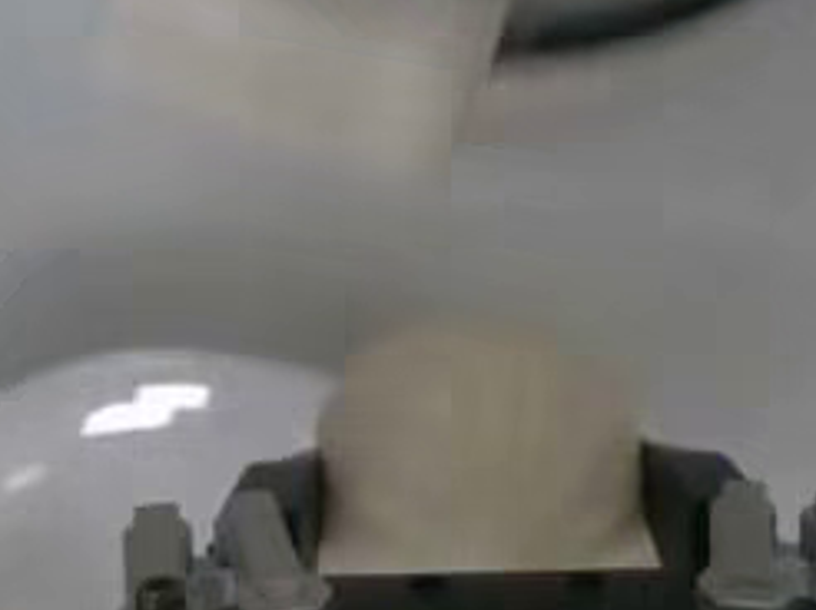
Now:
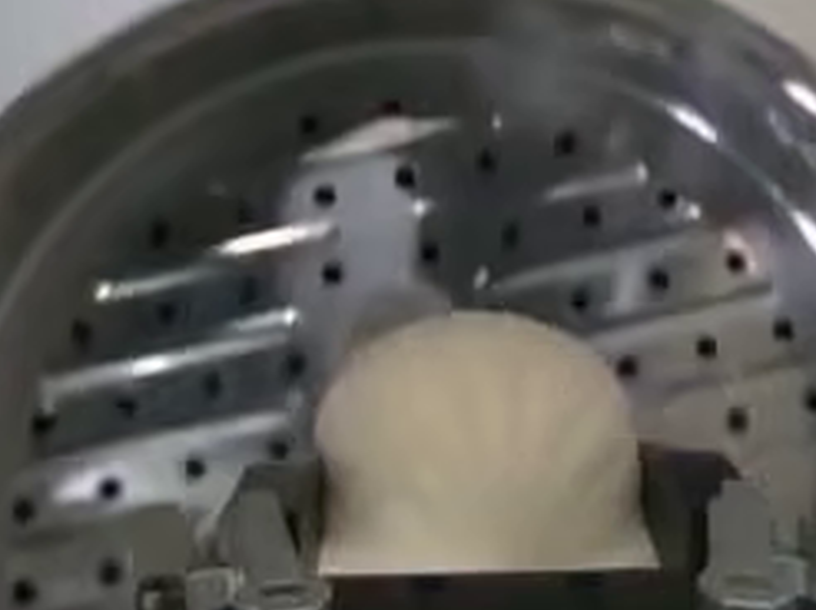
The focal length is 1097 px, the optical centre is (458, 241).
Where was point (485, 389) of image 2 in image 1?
moved
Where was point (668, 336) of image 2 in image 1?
out of view
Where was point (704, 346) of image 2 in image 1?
out of view
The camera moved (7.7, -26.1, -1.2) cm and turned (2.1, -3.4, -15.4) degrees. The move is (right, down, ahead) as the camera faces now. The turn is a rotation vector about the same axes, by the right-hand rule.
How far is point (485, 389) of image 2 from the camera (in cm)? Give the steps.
Match in image 1: it moved, so can't triangulate
Estimated depth ≈ 22.8 cm
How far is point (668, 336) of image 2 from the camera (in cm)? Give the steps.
Match in image 1: out of view, so can't triangulate
Estimated depth ≈ 33.2 cm
